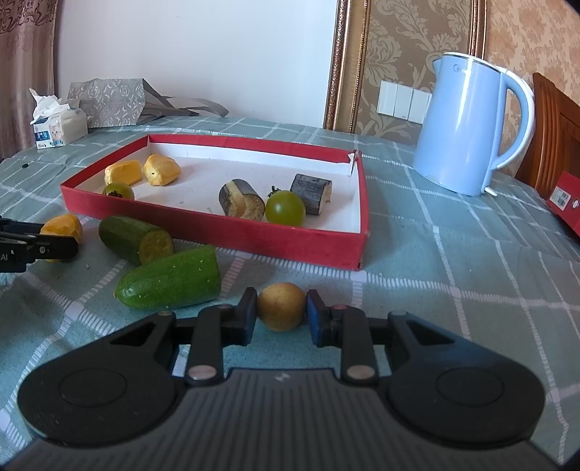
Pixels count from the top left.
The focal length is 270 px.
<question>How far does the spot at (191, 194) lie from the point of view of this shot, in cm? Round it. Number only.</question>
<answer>29</answer>
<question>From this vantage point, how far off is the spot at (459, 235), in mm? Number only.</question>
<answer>265</answer>
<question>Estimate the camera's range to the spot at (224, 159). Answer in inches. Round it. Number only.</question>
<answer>15</answer>
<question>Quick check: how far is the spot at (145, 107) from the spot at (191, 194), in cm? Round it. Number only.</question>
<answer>43</answer>
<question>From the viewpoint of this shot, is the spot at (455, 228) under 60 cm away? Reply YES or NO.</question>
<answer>YES</answer>
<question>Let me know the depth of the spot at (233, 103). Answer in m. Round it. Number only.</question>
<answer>0.78</answer>
